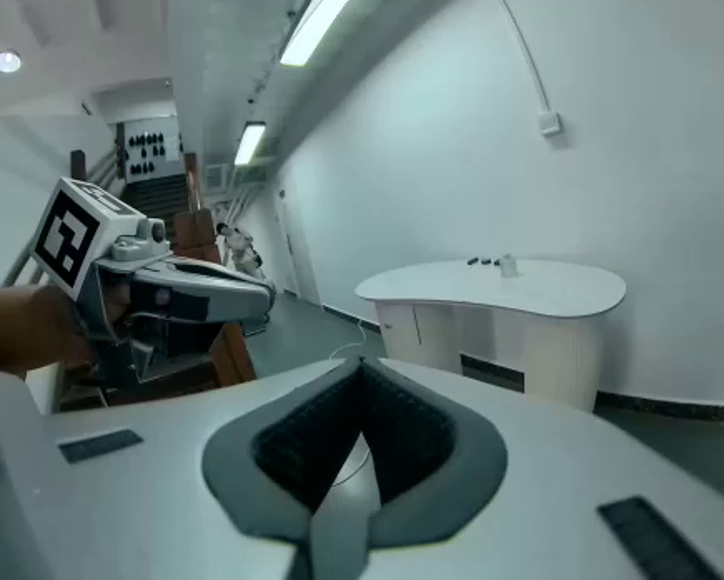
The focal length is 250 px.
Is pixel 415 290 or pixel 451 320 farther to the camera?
pixel 451 320

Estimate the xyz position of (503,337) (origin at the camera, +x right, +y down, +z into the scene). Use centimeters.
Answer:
(80.6, 29.6, 135.2)

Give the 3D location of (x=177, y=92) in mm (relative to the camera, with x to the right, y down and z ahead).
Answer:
(-1375, -1355, 1223)

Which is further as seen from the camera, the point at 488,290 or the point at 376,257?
the point at 376,257

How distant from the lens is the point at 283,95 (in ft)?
6.688

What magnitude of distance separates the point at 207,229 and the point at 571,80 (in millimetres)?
1658

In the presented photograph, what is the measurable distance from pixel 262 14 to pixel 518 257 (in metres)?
2.178

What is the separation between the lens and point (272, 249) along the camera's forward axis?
475.0cm

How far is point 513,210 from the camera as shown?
106.7 centimetres

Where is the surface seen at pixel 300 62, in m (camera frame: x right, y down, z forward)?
(-0.416, -1.443, 1.191)

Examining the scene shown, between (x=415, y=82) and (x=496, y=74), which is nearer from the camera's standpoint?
(x=496, y=74)

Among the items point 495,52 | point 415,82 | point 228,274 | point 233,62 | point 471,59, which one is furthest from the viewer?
point 233,62

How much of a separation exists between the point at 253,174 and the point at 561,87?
4396mm

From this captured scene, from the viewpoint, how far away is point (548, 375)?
0.779 meters

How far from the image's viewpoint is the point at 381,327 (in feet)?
4.237

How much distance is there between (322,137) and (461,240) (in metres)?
1.771

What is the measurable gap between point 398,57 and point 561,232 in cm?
141.8

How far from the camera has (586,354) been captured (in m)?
0.660

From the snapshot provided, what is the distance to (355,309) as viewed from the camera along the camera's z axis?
275.6 cm

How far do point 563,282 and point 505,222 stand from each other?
0.490 m

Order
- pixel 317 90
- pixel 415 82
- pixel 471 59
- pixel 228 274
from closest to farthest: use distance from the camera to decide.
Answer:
pixel 228 274, pixel 471 59, pixel 415 82, pixel 317 90

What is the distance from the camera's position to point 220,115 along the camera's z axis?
2057 mm

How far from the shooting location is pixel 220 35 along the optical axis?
104.1 cm
